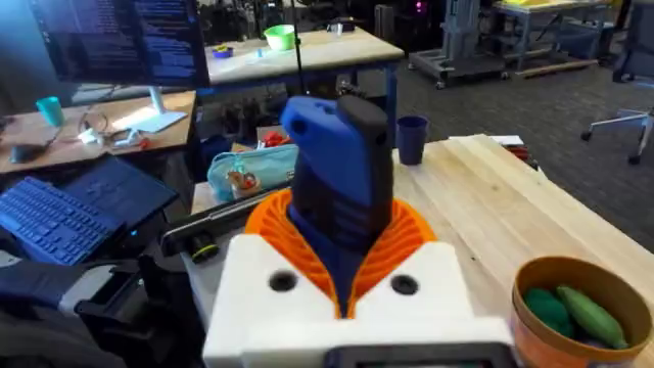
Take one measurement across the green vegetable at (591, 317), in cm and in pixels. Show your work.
Real size ≈ 3.1 cm
Edges: (583, 327), (601, 307)
Apparent size = √((601 - 583)² + (327 - 307)²) = 27 px
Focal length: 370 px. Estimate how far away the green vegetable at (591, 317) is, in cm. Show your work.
Depth = focal length · real size / apparent size = 370 · 3.1 / 27 = 42.5 cm
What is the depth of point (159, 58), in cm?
117.1
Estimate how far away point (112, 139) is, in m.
1.234
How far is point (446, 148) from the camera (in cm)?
98.7
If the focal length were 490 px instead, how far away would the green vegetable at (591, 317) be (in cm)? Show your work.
Depth = focal length · real size / apparent size = 490 · 3.1 / 27 = 56.3 cm
